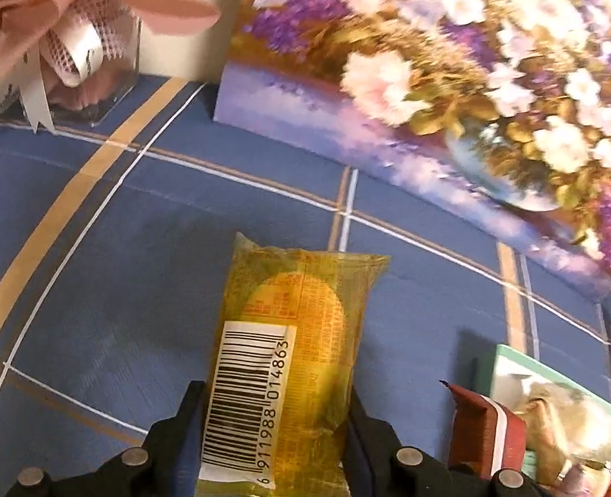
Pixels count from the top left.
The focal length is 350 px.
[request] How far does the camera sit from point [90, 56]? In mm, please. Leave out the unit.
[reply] 203
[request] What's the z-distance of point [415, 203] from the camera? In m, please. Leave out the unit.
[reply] 0.368
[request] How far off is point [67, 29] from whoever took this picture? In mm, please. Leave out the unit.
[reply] 184
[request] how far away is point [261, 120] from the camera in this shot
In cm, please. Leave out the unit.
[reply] 34.8
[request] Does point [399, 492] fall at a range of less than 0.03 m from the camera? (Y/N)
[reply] N
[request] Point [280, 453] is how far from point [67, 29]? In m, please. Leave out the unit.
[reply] 0.303
